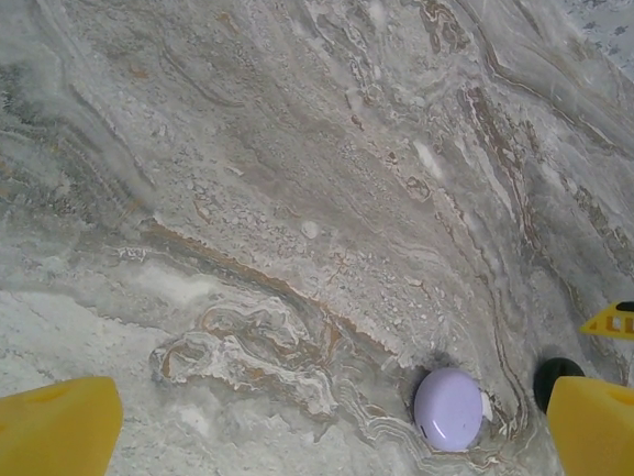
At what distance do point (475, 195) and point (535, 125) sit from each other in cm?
11.9

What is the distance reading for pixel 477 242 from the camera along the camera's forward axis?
0.323 metres

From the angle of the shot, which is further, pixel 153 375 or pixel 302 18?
pixel 302 18

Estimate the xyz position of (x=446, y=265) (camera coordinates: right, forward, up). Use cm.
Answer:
(9.2, 30.3, -1.9)

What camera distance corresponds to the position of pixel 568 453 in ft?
0.283

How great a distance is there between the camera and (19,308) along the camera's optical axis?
178 mm

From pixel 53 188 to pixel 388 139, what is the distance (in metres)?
0.200

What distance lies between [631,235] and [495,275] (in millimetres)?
234

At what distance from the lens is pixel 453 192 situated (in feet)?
1.043

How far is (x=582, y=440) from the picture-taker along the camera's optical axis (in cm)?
8.1

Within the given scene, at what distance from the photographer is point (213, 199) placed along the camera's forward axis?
0.742ft

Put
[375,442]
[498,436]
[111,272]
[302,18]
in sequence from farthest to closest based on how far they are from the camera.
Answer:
[498,436] > [302,18] > [375,442] > [111,272]

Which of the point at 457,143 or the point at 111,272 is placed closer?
the point at 111,272

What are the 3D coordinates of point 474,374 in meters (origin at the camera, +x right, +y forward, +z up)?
(0.111, 0.300, -0.096)

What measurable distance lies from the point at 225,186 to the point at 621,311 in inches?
11.09

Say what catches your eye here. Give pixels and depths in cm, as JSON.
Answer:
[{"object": "lilac case", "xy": [448, 409], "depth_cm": 25.8}]

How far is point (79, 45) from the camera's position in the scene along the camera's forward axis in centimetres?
20.5

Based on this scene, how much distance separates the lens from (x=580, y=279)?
0.386m
